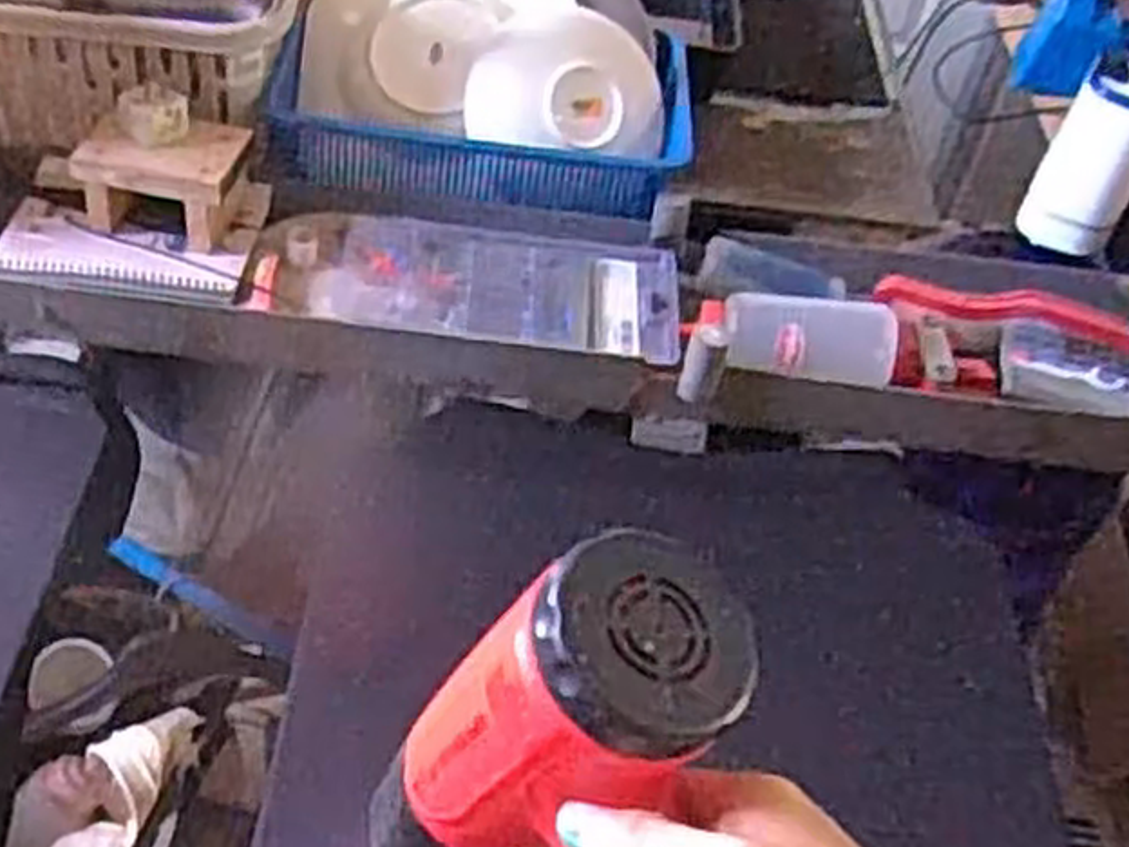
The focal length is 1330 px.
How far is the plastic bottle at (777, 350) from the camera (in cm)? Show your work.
Edges: (684, 351), (899, 344)
Actual size ≈ 14.7 cm
Size in pixels = sqrt((899 - 684)^2 + (351 - 344)^2) = 215 px
Distance from the camera = focal length * actual size / size in pixels = 1330 * 14.7 / 215 = 90.9 cm
